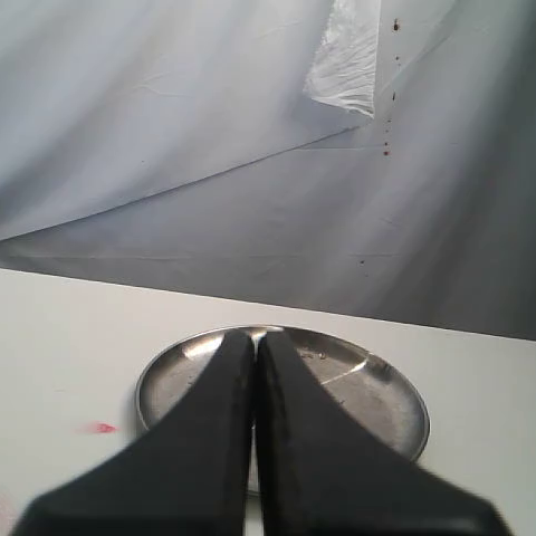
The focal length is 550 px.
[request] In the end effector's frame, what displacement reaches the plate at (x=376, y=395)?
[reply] Right 12.7 centimetres, down 24.8 centimetres, forward 34.6 centimetres.
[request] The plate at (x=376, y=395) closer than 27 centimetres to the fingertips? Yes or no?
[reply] No.
